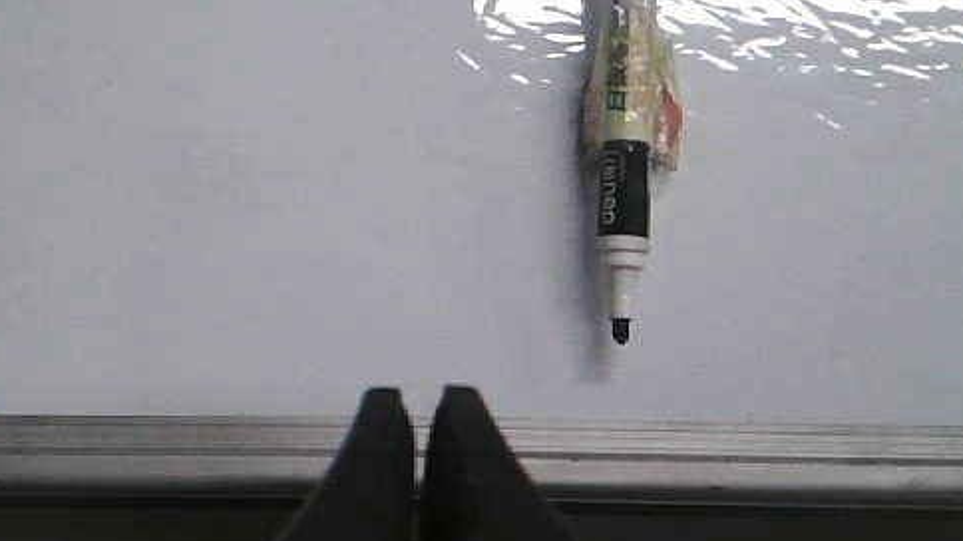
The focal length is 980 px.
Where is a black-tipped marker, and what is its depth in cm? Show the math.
Position in the image: (627, 120)
Endpoints: (597, 116), (653, 117)
Span in pixels = sqrt((653 - 597)^2 + (117 - 116)^2) = 56 px
True span: about 1.6 cm
Depth = focal length * true span / span in pixels = 980 * 1.6 / 56 = 28.0 cm
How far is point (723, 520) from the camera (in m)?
0.279
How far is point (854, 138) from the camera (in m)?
0.314
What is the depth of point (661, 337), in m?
0.292
